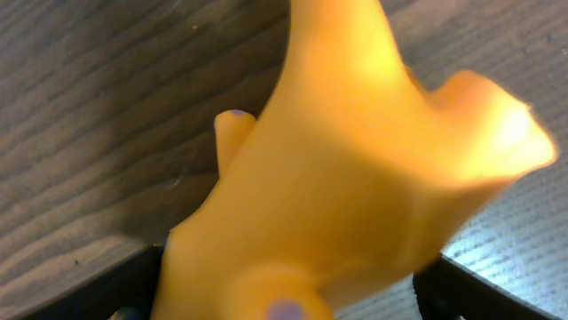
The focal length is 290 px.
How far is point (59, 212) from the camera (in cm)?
13.5
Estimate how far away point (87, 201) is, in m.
0.13
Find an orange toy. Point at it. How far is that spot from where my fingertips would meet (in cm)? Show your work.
Where the fingertips would meet: pixel (283, 262), depth ≈ 9.5 cm
Orange toy: pixel (371, 159), depth ≈ 7.0 cm
Ahead = object depth - fingertip depth = 7.0 - 9.5 = -2.5 cm
Right of the fingertips ≈ 2.2 cm
Down from the fingertips ≈ -3.4 cm
Straight-line distance = √(ahead² + right² + down²) = √((-2.5)² + 2.2² + (-3.4)²) = 4.8 cm
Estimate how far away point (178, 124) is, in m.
0.12
